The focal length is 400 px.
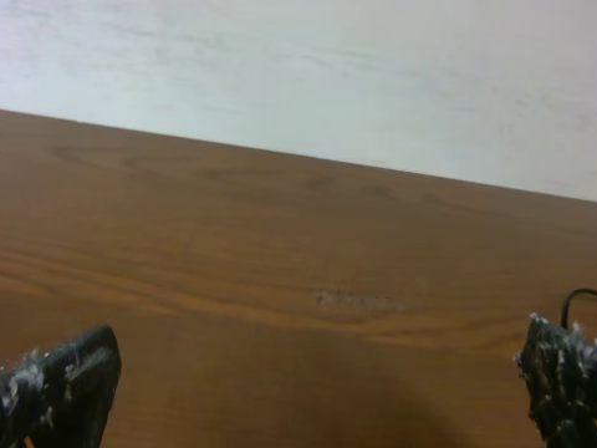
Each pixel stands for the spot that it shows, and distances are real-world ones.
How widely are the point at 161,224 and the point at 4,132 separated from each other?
1.001 ft

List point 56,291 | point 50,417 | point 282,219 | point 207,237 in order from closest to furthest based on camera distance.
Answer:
point 50,417
point 56,291
point 207,237
point 282,219

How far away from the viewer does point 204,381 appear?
0.895ft

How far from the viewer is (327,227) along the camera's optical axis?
0.452 meters

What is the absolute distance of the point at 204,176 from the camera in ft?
1.684

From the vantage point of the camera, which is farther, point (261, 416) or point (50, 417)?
point (261, 416)

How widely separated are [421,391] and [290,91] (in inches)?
16.27

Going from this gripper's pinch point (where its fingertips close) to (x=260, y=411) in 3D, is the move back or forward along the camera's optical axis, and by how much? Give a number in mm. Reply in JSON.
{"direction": "forward", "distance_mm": 164}

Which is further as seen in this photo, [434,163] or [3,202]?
[434,163]

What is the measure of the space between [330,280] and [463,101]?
33.9 centimetres

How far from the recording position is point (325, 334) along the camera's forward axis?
1.053ft

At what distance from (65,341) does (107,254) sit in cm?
9.9

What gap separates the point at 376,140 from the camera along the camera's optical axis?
0.579m

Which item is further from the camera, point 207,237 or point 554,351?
point 207,237

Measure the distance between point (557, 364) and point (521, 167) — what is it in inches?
23.22

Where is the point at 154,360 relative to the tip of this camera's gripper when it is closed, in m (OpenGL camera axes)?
(-0.102, -0.060, -0.187)

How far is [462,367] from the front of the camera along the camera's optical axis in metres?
0.308

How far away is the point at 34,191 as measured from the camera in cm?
43.6

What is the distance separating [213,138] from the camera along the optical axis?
59.6cm

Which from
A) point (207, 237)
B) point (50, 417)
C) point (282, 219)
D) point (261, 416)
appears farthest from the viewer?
point (282, 219)

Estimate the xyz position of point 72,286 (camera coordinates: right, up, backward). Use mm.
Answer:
(-181, -50, -328)

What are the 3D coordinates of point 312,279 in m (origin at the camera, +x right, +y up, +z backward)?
(0.014, -0.051, -0.375)

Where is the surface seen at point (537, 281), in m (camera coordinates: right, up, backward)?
(0.254, -0.061, -0.417)

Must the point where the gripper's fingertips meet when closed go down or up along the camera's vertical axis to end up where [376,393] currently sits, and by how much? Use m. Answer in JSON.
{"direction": "down", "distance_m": 0.084}

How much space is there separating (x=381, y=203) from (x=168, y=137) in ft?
1.064

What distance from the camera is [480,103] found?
21.36 inches

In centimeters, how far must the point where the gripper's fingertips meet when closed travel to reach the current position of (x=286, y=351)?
21.6
